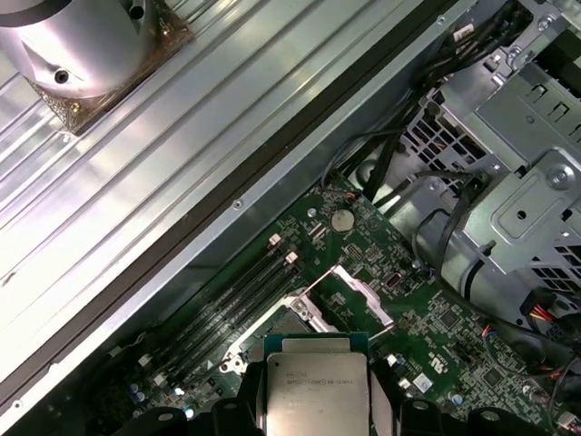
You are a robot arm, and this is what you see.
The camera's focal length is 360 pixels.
Point (x=15, y=193) or point (x=73, y=413), farther from camera? Answer in JSON.
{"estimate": "point (x=15, y=193)"}

Need depth of point (x=230, y=18) from the camera. Report lengths in centimeters. Answer in JSON.
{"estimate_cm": 36.9}

So how far away from us is point (x=418, y=45) in this picture (centimeters)? Answer in JSON.
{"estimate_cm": 17.7}

What's the depth to point (x=496, y=105) (centimeters)? Answer in JSON.
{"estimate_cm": 24.2}

So how far away from us is point (x=291, y=307) in this picture (centimeters)? Answer in JSON.
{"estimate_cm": 30.7}

For this image, determine the depth of point (x=162, y=74). Report lengths in centimeters. Answer in JSON.
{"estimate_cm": 36.6}

Using depth, how far is point (x=162, y=74) from point (x=418, y=45) (centimeters)? Answer in JSON.
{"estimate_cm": 27.9}

